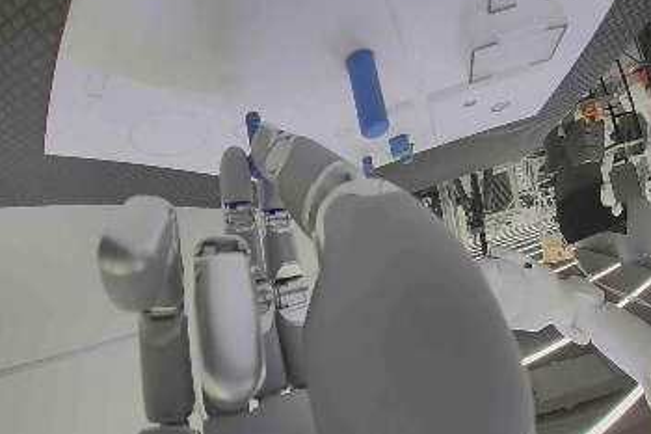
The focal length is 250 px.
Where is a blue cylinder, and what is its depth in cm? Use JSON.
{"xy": [359, 66], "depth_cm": 13.1}
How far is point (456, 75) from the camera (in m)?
0.177
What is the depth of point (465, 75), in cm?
17.7
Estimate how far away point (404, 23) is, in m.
0.123
